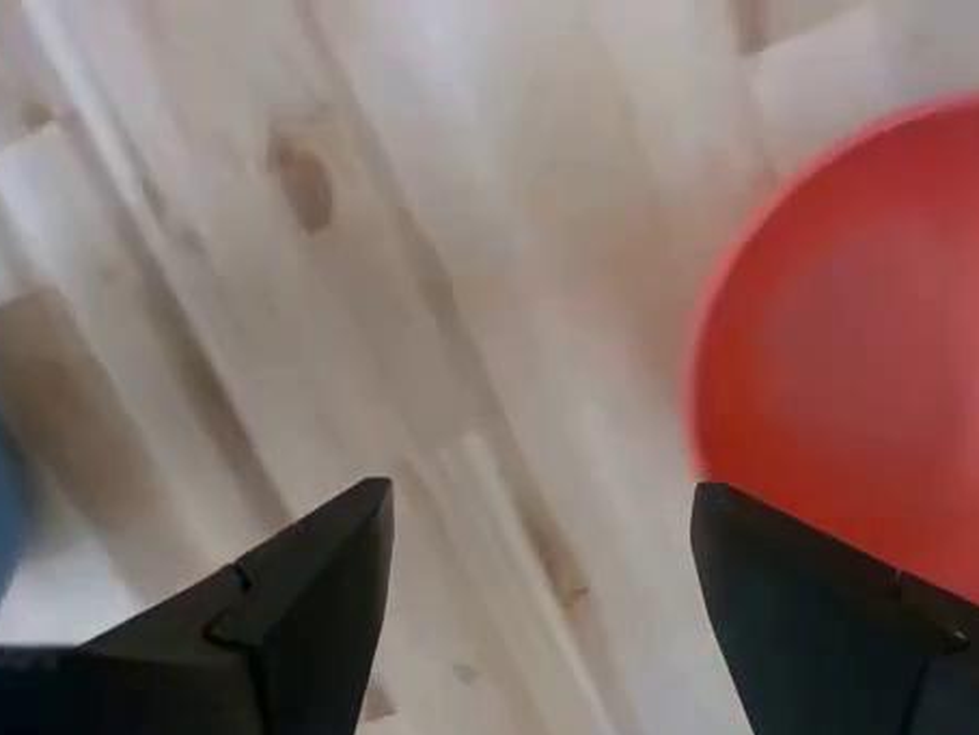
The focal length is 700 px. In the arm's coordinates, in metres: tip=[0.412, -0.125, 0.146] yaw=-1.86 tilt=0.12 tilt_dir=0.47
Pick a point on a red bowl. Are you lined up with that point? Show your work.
Red bowl: pixel (930, 399)
Where the gripper would land: (554, 334)
Gap right in the image ≈ 0.131 m
Gap up in the image ≈ -0.019 m
Image right, in the arm's axes = (cos(yaw), sin(yaw)) = (cos(-1.86), sin(-1.86)) = (-0.285, -0.958)
Image up, in the arm's axes = (-sin(yaw), cos(yaw)) = (0.958, -0.285)
Move = gap right · image right + gap up · image up = 0.131 · (-0.285, -0.958) + (-0.019) · (0.958, -0.285) = (-0.056, -0.120) m
New position = tip + move = (0.412, -0.125) + (-0.056, -0.120) = (0.356, -0.245) m
Distance to move = √((-0.056)² + (-0.120)²) = 0.132 m
Lined up (within 0.02 m)? 0.132 ≥ 0.02, so no
